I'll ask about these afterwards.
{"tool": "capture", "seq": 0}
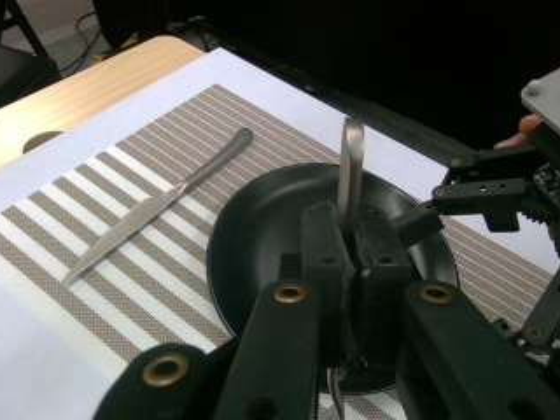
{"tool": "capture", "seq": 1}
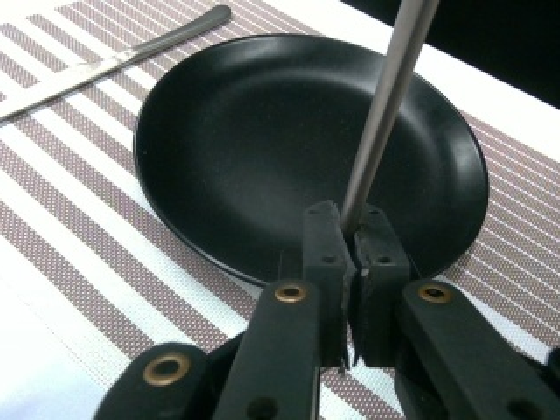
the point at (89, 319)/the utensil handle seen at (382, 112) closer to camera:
The utensil handle seen at (382, 112)
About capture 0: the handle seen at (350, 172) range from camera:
9 cm
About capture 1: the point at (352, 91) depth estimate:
28 cm
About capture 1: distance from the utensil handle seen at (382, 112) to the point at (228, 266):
12 cm
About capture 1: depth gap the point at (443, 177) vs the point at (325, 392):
7 cm
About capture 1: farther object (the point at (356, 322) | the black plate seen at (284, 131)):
The black plate seen at (284, 131)
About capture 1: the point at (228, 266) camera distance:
17 cm
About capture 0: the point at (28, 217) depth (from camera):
33 cm
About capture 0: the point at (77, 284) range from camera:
30 cm
